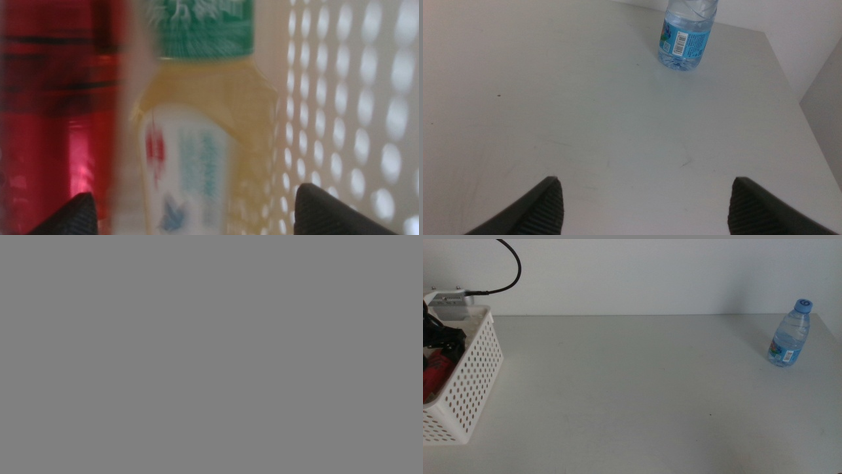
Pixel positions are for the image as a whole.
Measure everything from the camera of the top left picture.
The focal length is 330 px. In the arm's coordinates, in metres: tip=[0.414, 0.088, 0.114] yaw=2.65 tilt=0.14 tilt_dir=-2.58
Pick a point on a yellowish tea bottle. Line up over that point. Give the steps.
Yellowish tea bottle: pixel (202, 130)
Where the gripper would land: (185, 155)
Error right in the picture: about 0.009 m
Error up in the picture: about 0.014 m
Picture right, in the arm's axes = (cos(yaw), sin(yaw)) = (cos(2.65), sin(2.65)) = (-0.882, 0.472)
Picture up, in the arm's axes = (-sin(yaw), cos(yaw)) = (-0.472, -0.882)
Move = error right * picture right + error up * picture up = 0.009 * (-0.882, 0.472) + 0.014 * (-0.472, -0.882) = (-0.015, -0.008) m
Target = tip + move = (0.414, 0.088) + (-0.015, -0.008) = (0.399, 0.080) m
Length of the move = sqrt((-0.015)^2 + (-0.008)^2) = 0.017 m
Lined up already (within 0.02 m)? 0.017 < 0.02, so yes
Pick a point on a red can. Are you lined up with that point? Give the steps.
Red can: pixel (57, 108)
Where the gripper would land: (185, 155)
Error right in the picture: about -0.071 m
Error up in the picture: about 0.029 m
Picture right, in the arm's axes = (cos(yaw), sin(yaw)) = (cos(2.65), sin(2.65)) = (-0.882, 0.472)
Picture up, in the arm's axes = (-sin(yaw), cos(yaw)) = (-0.472, -0.882)
Move = error right * picture right + error up * picture up = -0.071 * (-0.882, 0.472) + 0.029 * (-0.472, -0.882) = (0.049, -0.059) m
Target = tip + move = (0.414, 0.088) + (0.049, -0.059) = (0.463, 0.029) m
Length of the move = sqrt(0.049^2 + (-0.059)^2) = 0.077 m
Lined up (within 0.02 m)? 0.077 >= 0.02, so no
